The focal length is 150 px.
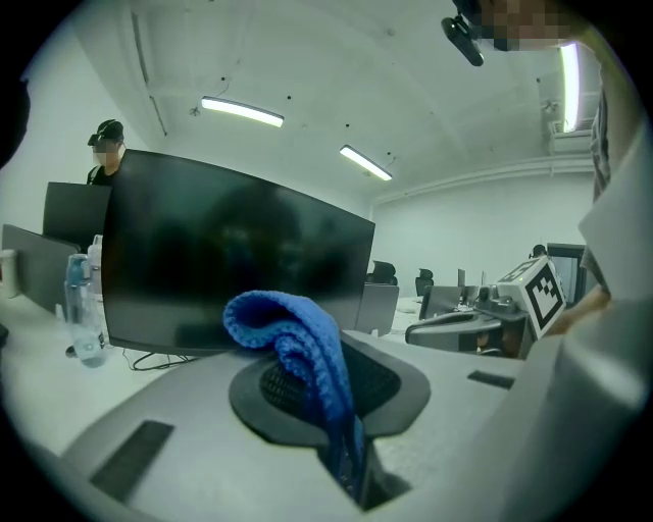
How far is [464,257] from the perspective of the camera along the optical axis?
2177 mm

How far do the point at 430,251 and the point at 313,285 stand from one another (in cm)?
323.5

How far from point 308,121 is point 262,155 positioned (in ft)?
3.917

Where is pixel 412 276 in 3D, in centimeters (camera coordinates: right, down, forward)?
(186.3, 38.8, 302.8)

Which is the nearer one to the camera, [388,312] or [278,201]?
[278,201]

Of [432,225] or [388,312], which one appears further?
[432,225]

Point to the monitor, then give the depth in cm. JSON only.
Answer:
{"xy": [225, 265], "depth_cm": 24.6}

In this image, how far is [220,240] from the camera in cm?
23.6

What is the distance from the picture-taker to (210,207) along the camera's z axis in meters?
0.219

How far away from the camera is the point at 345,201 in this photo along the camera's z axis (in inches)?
149.51

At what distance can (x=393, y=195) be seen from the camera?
3461 millimetres

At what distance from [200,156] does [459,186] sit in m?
5.059

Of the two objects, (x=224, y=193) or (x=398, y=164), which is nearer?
(x=224, y=193)

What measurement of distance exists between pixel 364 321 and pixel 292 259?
0.444 metres

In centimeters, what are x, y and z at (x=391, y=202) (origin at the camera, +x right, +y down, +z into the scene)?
(172.7, -148.6, 373.8)

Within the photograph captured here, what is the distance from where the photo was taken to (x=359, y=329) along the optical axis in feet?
1.911

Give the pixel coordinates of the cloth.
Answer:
[295,337]

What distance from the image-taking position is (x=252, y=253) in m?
0.270

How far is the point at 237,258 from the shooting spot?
25.5 centimetres
